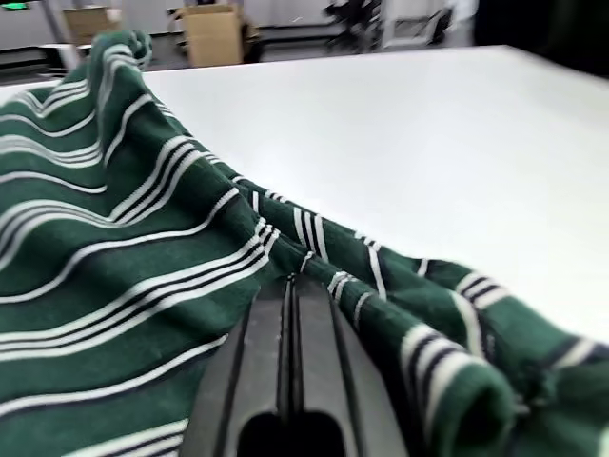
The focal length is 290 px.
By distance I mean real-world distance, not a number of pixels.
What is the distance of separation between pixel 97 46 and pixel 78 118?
4.4 cm

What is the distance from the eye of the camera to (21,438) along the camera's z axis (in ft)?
0.256

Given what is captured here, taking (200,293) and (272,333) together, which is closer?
(272,333)

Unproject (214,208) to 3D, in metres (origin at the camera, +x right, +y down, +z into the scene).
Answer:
(-0.034, -0.015, 0.111)

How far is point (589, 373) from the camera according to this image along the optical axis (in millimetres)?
73

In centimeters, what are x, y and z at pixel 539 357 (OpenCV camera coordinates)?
(6.4, 3.0, 7.8)

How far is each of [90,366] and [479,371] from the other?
107 mm

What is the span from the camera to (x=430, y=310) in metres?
0.089

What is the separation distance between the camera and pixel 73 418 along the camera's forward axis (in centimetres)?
7.8

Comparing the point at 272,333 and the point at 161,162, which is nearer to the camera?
the point at 272,333

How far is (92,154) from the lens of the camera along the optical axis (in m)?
0.143

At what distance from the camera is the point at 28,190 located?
0.394 feet

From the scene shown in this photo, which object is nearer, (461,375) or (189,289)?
(461,375)

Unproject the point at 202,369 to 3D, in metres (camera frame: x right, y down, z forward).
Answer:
(-0.030, 0.036, 0.087)

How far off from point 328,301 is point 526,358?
59 millimetres

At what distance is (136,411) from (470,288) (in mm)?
108

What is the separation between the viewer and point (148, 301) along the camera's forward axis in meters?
0.094

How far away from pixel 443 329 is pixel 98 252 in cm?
11.7

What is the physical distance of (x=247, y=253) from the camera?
0.347ft

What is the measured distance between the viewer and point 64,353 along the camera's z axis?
0.090 m
